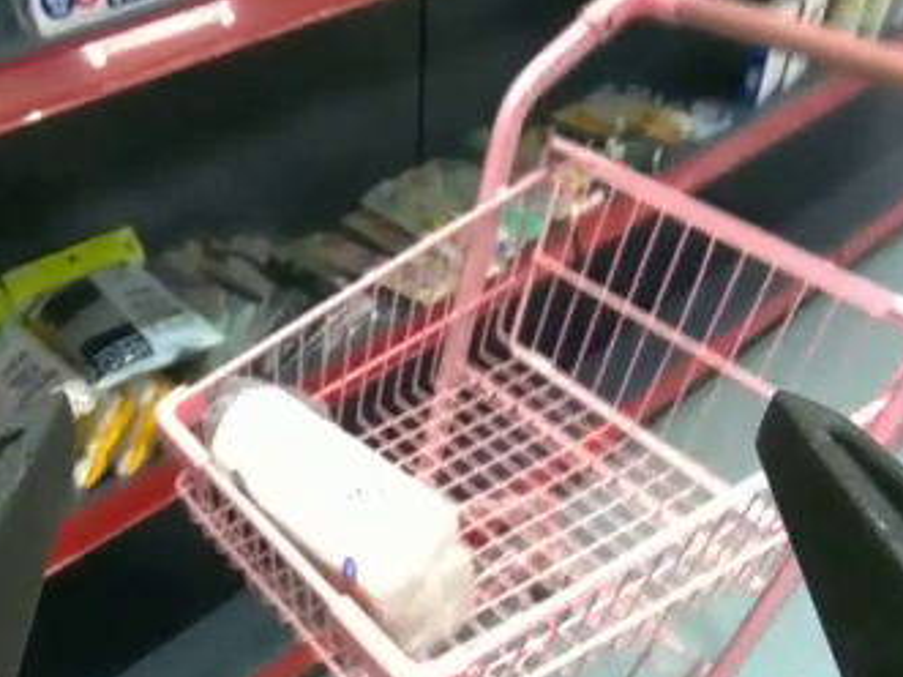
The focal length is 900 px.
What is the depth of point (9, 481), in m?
0.111
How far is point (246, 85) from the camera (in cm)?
109.7
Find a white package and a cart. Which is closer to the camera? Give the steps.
White package: at (334, 511), depth ≈ 54.7 cm
Cart: at (841, 53), depth ≈ 66.9 cm
Comparison: 54.7 < 66.9
Closer to the camera: white package
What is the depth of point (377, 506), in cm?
53.7
